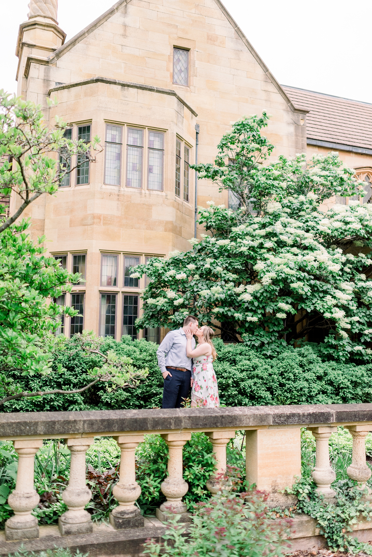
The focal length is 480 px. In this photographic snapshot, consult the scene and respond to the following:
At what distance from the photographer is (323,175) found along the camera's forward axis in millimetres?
11953

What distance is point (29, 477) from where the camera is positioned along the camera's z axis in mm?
2910

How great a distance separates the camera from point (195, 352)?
22.5 feet

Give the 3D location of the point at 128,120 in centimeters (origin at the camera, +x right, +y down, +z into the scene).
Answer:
(-134, -367, 1109)

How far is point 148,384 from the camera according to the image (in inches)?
344

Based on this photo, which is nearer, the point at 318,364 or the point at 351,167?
the point at 318,364

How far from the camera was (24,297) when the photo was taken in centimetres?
287

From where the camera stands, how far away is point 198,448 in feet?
11.2

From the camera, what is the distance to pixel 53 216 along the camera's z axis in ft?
36.2

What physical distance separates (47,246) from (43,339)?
23.7ft

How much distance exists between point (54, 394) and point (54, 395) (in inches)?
3.6

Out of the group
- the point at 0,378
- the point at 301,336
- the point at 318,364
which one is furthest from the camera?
the point at 301,336

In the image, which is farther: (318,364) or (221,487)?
(318,364)

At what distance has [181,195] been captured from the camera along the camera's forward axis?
12.0m

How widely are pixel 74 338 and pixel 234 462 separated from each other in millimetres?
2681

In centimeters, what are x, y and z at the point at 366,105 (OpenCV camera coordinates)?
(852, -815, 2259)

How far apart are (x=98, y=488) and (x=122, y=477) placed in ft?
1.34

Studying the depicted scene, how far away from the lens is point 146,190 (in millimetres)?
11172

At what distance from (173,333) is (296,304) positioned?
410cm

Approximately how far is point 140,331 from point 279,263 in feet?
12.1

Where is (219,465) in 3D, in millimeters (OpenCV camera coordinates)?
(236, 1304, 3336)

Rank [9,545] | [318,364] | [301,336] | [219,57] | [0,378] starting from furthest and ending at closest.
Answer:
[219,57], [301,336], [318,364], [0,378], [9,545]
